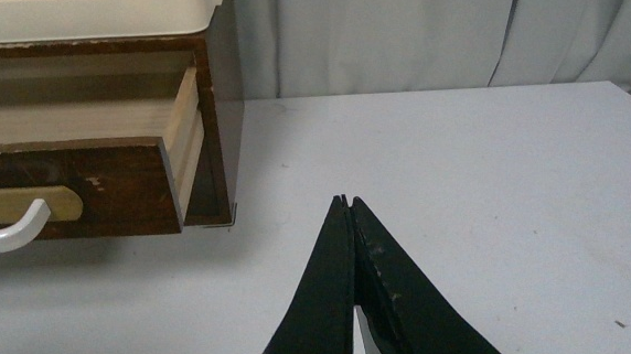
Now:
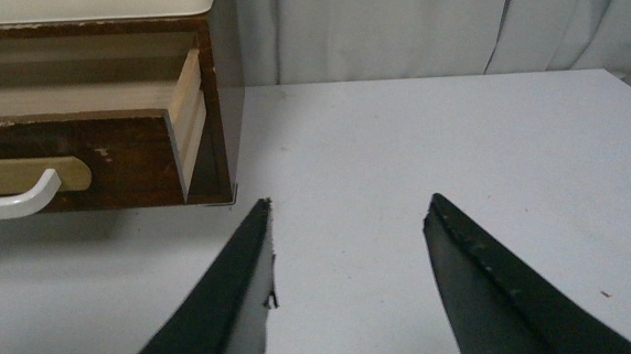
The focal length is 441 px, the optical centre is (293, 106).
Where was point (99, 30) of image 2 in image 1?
[93, 49]
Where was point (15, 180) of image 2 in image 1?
[3, 211]
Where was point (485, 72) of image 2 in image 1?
[490, 84]
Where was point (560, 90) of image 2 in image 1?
[566, 104]
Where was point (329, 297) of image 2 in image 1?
hidden
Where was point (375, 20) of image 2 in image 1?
[377, 33]
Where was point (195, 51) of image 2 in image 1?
[193, 70]
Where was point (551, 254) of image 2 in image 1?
[561, 278]
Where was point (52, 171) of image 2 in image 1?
[41, 202]
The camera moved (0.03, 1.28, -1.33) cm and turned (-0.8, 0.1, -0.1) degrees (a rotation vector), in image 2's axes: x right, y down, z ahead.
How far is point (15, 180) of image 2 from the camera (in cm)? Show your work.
Same point in image 1: (3, 211)
Lens distortion: small
With the camera's turn undone = (3, 211) rotated by (0.8, -0.1, 0.1) degrees = (3, 204)
Disparity in y = 204 - 180 = 24 px
Pixels from centre = 204 - 106 = 98 px
Depth = (focal length × move down - pixels from centre × move ahead) / disparity = (441 × 1.28 - 98 × (-1.33)) / 24 = (564.48 - (-130.34)) / 24 = 694.82 / 24 = 29.0 cm
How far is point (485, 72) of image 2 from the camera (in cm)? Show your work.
Same point in image 1: (490, 84)
Lens distortion: small
With the camera's turn undone = (490, 84) rotated by (0.8, -0.1, 0.1) degrees = (489, 78)
Disparity in y = 78 - 72 = 6 px, too small to triangulate
Estimated depth ≈ 72.4 cm
